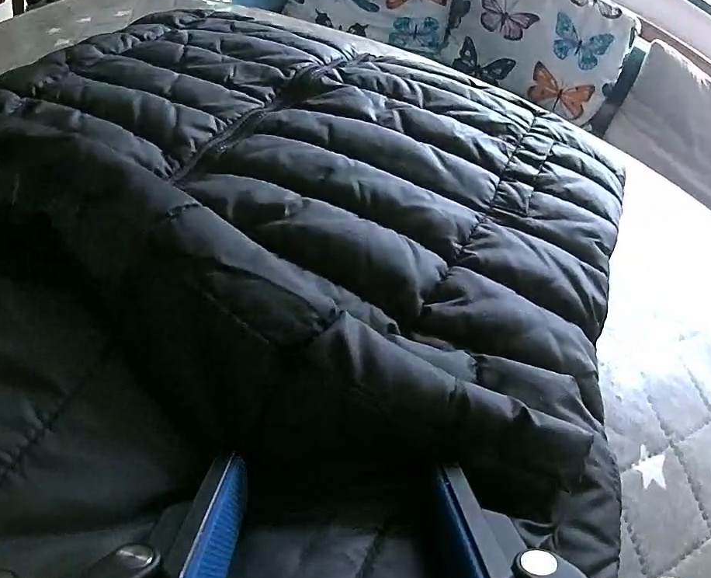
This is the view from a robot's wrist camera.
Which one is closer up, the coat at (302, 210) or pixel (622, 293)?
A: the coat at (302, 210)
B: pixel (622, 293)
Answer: A
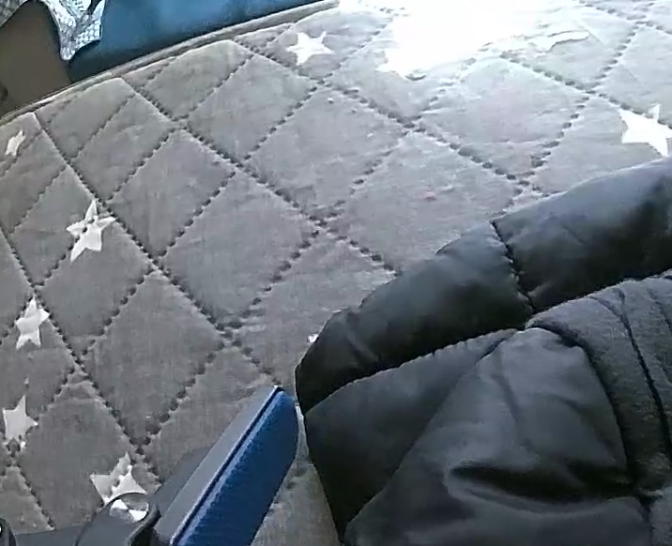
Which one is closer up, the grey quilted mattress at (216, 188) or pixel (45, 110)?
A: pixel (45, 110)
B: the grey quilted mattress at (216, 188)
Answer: B
